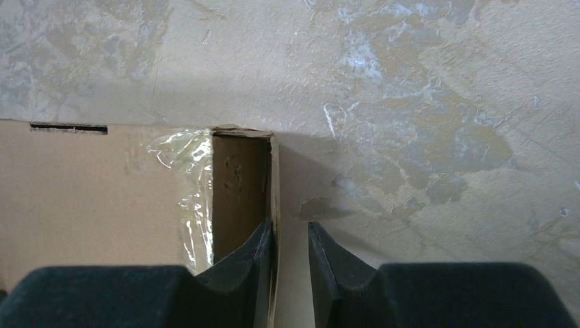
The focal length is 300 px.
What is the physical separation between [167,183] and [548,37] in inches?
7.47

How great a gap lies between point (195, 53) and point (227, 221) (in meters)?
0.123

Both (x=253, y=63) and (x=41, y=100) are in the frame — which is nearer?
(x=253, y=63)

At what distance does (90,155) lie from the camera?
14.9 centimetres

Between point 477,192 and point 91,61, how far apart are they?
28.2 centimetres

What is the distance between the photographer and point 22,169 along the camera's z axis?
166 mm

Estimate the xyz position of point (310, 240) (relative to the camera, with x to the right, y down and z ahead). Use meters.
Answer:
(0.006, 0.029, 0.121)

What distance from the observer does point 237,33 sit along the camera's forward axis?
7.41 inches

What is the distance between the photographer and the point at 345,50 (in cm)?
16.7

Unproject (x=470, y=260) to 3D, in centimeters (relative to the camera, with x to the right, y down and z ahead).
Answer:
(9.1, 4.8, 15.4)

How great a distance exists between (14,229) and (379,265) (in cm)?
21.7

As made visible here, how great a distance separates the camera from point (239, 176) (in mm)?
148

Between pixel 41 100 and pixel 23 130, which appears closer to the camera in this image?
pixel 23 130

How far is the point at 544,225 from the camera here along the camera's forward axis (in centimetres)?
14.3

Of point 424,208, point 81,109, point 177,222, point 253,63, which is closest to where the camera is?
point 177,222

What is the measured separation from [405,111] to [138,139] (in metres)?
0.136

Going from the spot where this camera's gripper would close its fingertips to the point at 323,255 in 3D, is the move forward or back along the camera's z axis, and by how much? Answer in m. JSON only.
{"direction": "back", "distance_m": 0.055}

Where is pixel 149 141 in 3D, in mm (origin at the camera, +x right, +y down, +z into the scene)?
(-68, -13, 137)

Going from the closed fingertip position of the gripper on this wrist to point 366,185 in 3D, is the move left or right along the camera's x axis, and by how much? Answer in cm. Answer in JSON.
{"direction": "right", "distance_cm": 4.2}

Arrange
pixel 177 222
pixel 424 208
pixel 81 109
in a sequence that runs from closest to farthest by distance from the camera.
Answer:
pixel 177 222 → pixel 424 208 → pixel 81 109

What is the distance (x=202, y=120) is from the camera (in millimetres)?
201

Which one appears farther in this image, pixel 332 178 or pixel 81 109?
pixel 81 109

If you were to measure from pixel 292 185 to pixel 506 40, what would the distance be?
13.4 cm

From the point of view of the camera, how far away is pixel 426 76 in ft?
0.509

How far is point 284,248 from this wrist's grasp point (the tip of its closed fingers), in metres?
0.047

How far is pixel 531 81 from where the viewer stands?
14.0 centimetres

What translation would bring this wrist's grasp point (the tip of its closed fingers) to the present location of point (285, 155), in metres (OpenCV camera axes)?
(-0.004, -0.034, 0.035)
